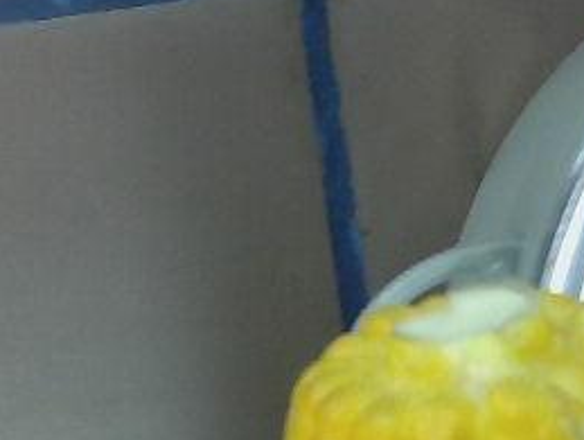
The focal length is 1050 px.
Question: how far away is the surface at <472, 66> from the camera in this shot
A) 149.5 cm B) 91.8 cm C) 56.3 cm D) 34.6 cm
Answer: D

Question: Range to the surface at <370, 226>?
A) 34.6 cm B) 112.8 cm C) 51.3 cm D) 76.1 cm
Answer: A

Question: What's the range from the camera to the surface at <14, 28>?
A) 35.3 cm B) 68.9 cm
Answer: A

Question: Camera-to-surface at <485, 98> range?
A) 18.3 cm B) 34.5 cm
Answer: B

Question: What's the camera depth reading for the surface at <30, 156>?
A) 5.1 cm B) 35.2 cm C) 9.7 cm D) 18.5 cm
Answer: B

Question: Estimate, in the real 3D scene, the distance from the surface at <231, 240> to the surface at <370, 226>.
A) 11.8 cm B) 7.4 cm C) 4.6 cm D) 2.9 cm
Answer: C

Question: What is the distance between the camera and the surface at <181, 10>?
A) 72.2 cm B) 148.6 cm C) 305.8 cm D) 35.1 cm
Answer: D

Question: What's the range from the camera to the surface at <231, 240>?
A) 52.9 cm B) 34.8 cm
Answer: B

